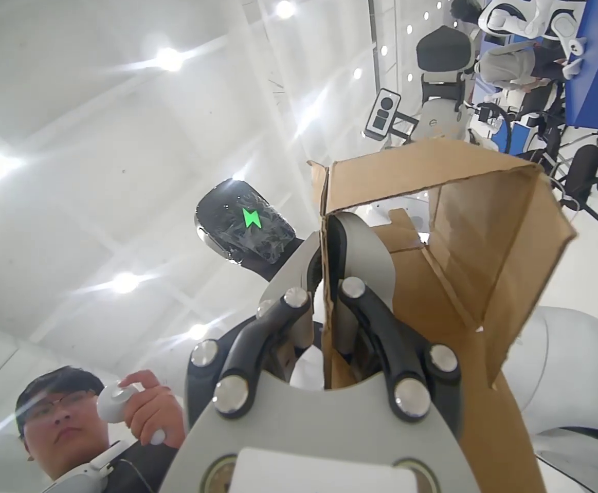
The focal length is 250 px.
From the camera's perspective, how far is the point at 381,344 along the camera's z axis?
0.228 ft

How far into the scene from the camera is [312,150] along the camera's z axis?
4298mm

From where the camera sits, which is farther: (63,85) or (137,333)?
(137,333)

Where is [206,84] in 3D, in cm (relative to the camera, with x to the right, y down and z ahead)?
(-112.0, -199.3, 285.4)

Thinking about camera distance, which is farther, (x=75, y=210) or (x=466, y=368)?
(x=75, y=210)

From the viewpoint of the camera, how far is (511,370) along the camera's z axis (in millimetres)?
330

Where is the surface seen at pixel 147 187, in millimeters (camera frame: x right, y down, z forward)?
(-1783, -709, 2906)

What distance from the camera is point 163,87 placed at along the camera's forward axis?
261.2 cm

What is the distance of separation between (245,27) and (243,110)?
99.2 cm

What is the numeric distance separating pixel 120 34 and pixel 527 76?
4.039 metres

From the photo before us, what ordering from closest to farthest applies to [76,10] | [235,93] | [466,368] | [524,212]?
1. [524,212]
2. [466,368]
3. [76,10]
4. [235,93]

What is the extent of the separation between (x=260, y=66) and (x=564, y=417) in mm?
4008

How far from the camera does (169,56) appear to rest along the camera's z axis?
2518 mm

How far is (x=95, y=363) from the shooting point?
330.3cm

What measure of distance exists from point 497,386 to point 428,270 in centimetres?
8.6

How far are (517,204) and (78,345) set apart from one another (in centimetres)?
434.0

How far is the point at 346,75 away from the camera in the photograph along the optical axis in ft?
13.581

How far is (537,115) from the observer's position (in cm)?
269.2

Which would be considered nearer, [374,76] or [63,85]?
[63,85]

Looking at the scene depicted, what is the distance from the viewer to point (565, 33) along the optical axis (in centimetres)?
116.5

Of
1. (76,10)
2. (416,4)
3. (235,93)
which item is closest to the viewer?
(76,10)

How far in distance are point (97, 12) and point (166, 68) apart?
75.7 centimetres

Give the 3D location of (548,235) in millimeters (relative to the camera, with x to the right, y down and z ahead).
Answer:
(84, -3, 73)
